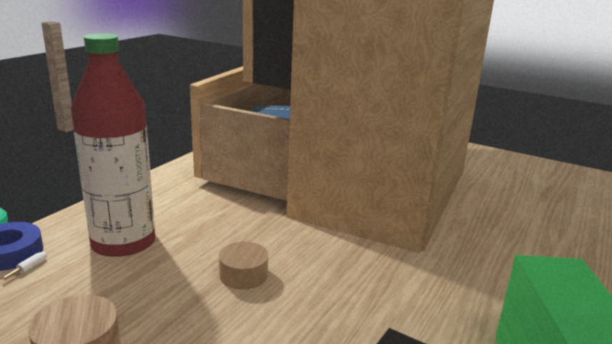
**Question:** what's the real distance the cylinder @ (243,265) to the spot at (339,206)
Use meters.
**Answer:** 0.149

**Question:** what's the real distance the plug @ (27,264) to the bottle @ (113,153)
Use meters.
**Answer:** 0.140

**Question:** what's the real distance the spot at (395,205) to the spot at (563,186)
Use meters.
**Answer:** 0.334

